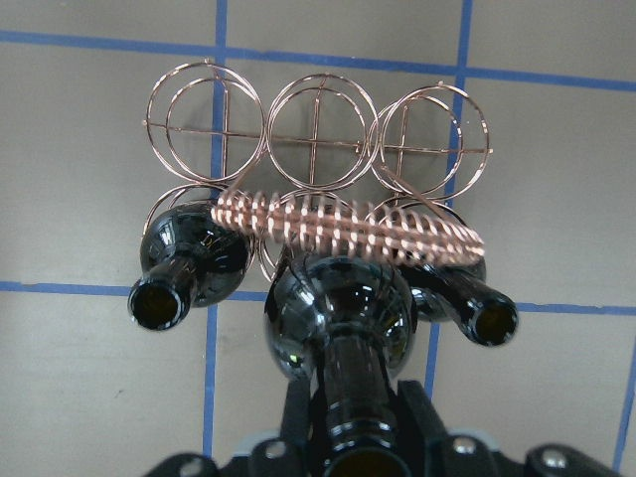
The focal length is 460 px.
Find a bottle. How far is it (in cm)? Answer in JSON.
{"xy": [195, 262], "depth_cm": 25.7}
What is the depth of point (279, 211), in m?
0.154
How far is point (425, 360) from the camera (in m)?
0.499
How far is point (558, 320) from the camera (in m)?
0.503
